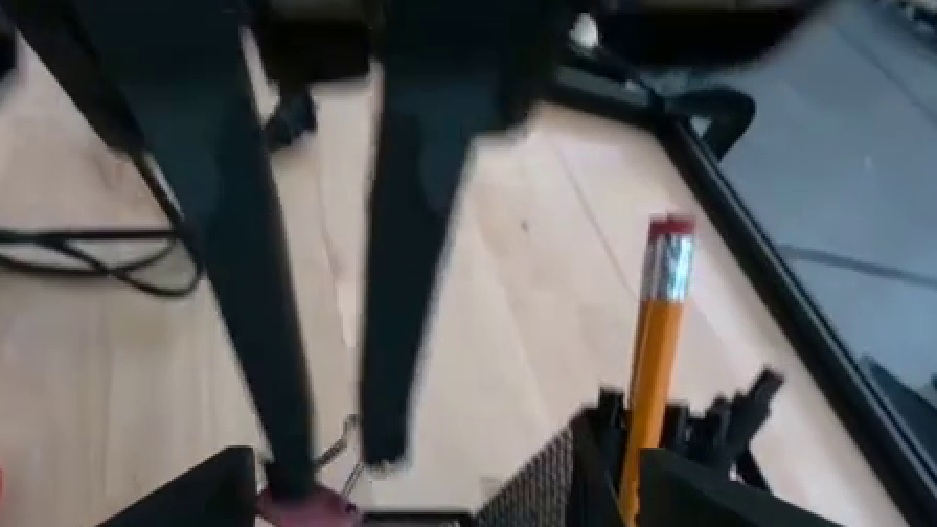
Need to align with the orange pencil at [668, 264]: what's my horizontal and vertical correction?
[A] left by 52 mm, down by 24 mm [B] right by 52 mm, up by 24 mm [C] left by 52 mm, up by 24 mm [D] right by 52 mm, down by 24 mm
[B]

